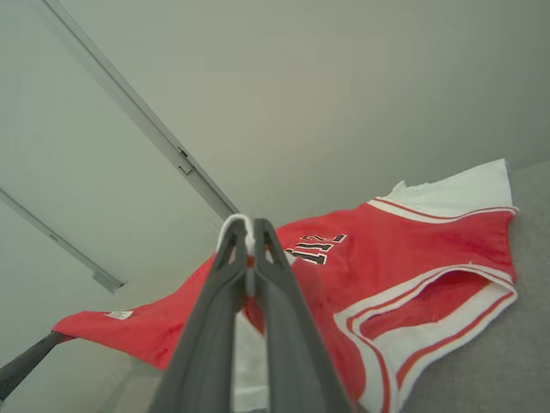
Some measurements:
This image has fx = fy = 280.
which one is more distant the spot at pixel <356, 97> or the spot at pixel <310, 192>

The spot at pixel <310, 192>.

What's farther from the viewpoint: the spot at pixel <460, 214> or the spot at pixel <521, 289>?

The spot at pixel <460, 214>.

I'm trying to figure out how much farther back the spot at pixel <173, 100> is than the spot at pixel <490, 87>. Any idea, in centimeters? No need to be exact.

Around 15 centimeters.

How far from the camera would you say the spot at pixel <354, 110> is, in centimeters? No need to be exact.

Around 49 centimeters.

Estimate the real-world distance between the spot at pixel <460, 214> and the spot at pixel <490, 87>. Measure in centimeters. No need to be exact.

Around 26 centimeters.

